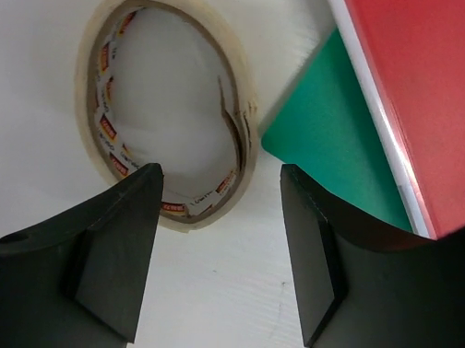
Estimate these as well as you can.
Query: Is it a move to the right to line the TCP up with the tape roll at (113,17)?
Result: nope
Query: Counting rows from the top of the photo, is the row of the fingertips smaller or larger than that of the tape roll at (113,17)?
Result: The row number is larger for the fingertips.
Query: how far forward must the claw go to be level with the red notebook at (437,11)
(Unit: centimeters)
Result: 2.3 cm or so.
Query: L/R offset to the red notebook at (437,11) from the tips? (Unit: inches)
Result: From here, 2.9 in right.
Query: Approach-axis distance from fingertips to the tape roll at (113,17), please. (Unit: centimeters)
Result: 4.3 cm or so.
